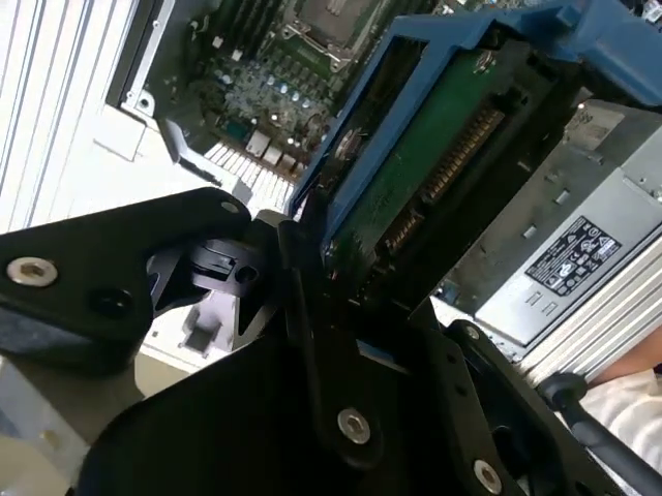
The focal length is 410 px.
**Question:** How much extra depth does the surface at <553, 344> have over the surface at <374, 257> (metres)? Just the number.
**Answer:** 0.489

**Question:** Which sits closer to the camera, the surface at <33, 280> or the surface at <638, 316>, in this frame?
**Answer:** surface at <33, 280>

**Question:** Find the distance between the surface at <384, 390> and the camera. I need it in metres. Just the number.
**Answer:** 0.091

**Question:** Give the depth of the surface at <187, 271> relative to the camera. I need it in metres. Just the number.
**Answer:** 0.107

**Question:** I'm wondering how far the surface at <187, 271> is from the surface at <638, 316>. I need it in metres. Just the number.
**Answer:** 0.691

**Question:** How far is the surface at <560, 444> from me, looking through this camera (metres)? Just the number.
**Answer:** 0.090

